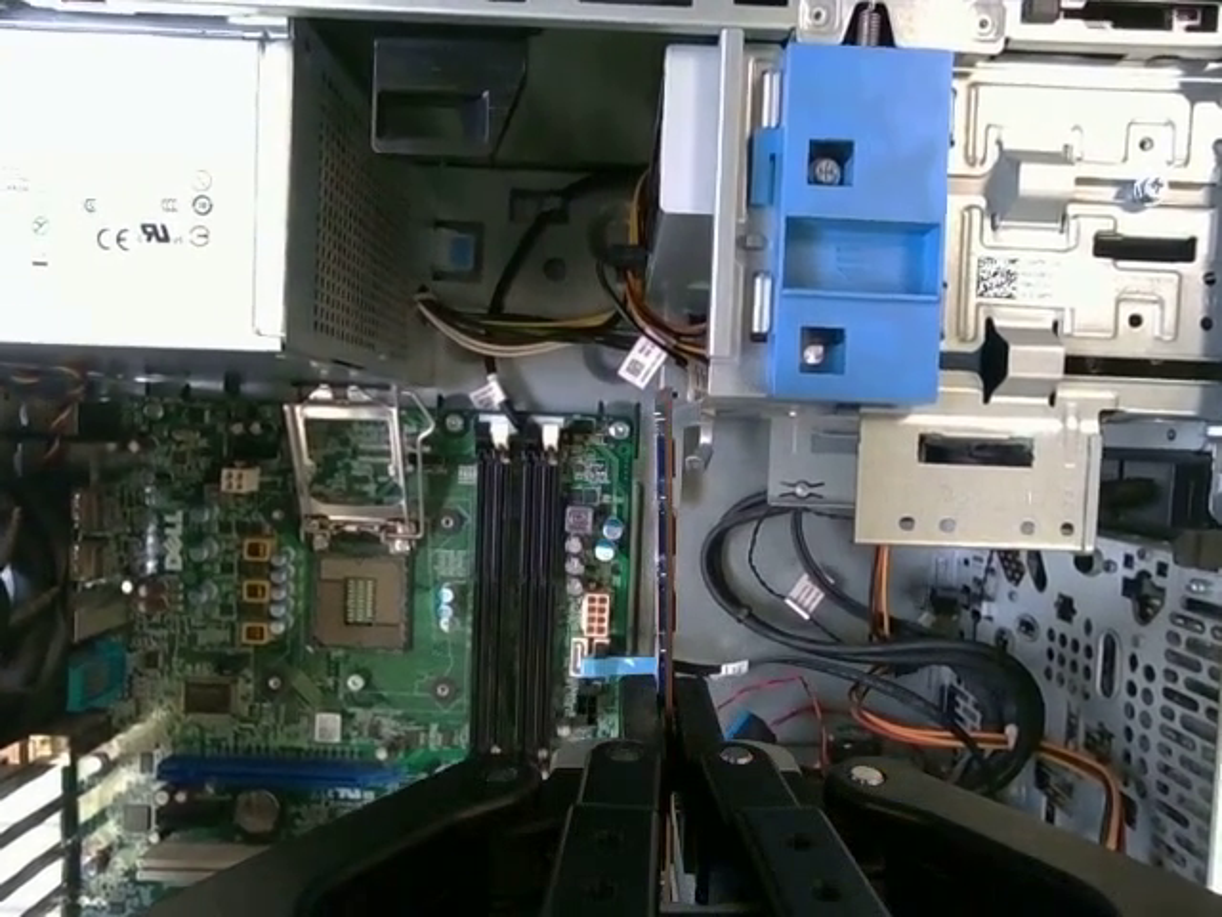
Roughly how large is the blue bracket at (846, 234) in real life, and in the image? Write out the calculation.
True size: about 8.1 cm
Endpoints: (838, 402), (855, 47)
Size in the image = sqrt((855 - 838)^2 + (402 - 47)^2) = 355 px
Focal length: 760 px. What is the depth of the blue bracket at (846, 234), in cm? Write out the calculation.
Distance from the camera = focal length * true size / size in the image = 760 * 8.1 / 355 = 17.3 cm
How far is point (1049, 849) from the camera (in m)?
0.09
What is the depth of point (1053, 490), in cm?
18.5
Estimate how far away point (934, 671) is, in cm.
34.5
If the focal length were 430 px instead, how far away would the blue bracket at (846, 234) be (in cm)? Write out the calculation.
Distance from the camera = focal length * true size / size in the image = 430 * 8.1 / 355 = 9.8 cm
